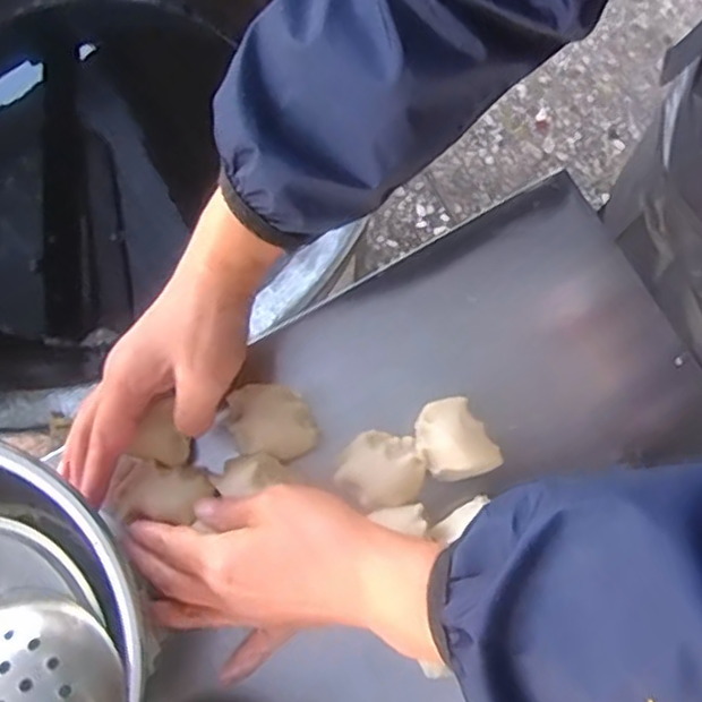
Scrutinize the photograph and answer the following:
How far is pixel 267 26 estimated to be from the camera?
1.077ft

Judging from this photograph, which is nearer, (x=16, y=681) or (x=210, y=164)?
(x=16, y=681)

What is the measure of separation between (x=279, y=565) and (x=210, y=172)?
0.939m

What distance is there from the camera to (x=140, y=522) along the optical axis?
380 millimetres

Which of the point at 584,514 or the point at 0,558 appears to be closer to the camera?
the point at 584,514

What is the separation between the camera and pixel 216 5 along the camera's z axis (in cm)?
79.0

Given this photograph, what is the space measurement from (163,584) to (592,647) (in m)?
0.212

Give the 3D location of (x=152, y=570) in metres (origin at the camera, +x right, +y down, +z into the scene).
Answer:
(-0.099, 0.109, 0.367)

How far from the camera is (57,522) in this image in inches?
15.81

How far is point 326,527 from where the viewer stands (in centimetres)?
32.5

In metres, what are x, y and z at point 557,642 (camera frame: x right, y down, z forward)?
(0.070, 0.099, 0.249)

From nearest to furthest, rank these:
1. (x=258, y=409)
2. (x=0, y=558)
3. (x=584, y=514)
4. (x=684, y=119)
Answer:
(x=584, y=514) → (x=0, y=558) → (x=258, y=409) → (x=684, y=119)

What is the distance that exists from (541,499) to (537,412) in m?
0.303

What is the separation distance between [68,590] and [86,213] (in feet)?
2.545

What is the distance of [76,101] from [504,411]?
30.56 inches

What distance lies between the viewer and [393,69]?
301 mm

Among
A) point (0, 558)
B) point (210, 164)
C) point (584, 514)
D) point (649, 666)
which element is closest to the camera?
point (649, 666)

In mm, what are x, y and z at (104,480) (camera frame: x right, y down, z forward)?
(-126, 66, 376)

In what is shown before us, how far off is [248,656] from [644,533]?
0.217 meters

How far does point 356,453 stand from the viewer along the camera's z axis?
40.0 centimetres

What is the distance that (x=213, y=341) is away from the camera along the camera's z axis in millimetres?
355

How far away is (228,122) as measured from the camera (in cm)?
33.9

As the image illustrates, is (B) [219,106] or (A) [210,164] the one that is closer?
(B) [219,106]
